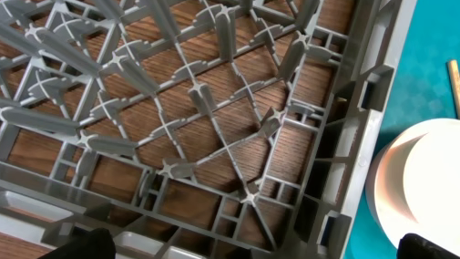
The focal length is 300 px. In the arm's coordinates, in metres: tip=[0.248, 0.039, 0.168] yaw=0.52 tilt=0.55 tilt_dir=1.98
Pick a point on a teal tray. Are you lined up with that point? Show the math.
Teal tray: at (449, 21)
Going straight down, the gripper lands at: (242, 197)
Offset right in the picture: about 0.204 m
Offset up in the picture: about 0.173 m
Picture right, in the arm's axes = (cos(yaw), sin(yaw)) = (cos(0.52), sin(0.52)) = (0.868, 0.497)
Picture up, in the arm's axes = (-sin(yaw), cos(yaw)) = (-0.497, 0.868)
Move = offset right * picture right + offset up * picture up = 0.204 * (0.868, 0.497) + 0.173 * (-0.497, 0.868) = (0.091, 0.252) m
Target = tip + move = (0.248, 0.039) + (0.091, 0.252) = (0.339, 0.291) m
Distance to move = sqrt(0.091^2 + 0.252^2) = 0.268 m
Lined up (within 0.02 m)? 0.268 >= 0.02, so no
